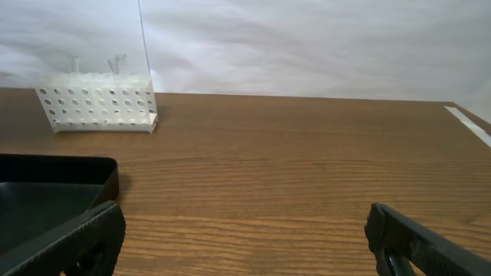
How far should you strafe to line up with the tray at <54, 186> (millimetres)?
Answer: left: 261 millimetres
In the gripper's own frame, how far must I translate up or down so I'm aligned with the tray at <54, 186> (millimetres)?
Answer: down: 141 millimetres
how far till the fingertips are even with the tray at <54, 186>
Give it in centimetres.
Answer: 18.9 centimetres
